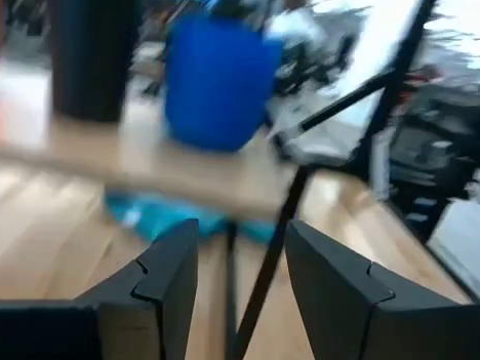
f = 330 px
Determine how far the end effector tips are from the black cup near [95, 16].
roughly 190 mm
